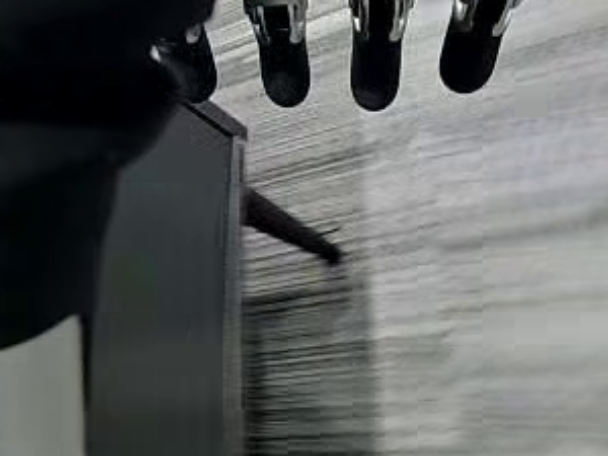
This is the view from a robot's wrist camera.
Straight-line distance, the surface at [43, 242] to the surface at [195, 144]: 42.1 cm.
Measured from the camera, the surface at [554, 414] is 59.2 cm away.
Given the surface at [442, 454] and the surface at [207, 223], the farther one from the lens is the surface at [442, 454].
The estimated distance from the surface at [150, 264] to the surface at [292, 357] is 36.7 cm.
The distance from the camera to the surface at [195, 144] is 48.1 cm.
